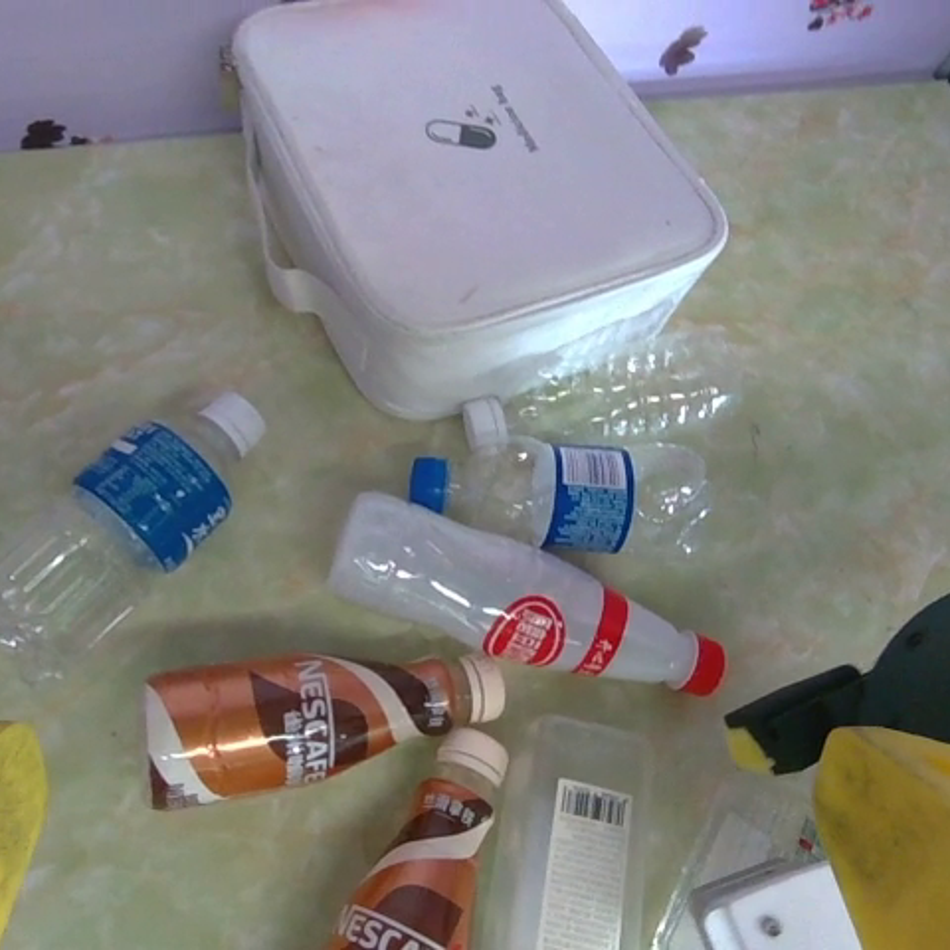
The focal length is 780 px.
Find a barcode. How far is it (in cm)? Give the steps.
Location: (584, 466)
Edges: (563, 468), (624, 468)
Size in pixels = 624 - 563 = 61 px
Actual size: about 3.2 cm
Distance from the camera = focal length * actual size / size in pixels = 780 * 3.2 / 61 = 40.9 cm
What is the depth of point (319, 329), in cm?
47.7
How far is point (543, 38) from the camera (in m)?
0.485
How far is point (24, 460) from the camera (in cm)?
41.3
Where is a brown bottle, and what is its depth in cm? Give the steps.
Location: (285, 721)
Edges: (149, 744), (504, 684)
Size in pixels = sqrt((504 - 149)^2 + (744 - 684)^2) = 360 px
Actual size: about 16.0 cm
Distance from the camera = focal length * actual size / size in pixels = 780 * 16.0 / 360 = 34.7 cm
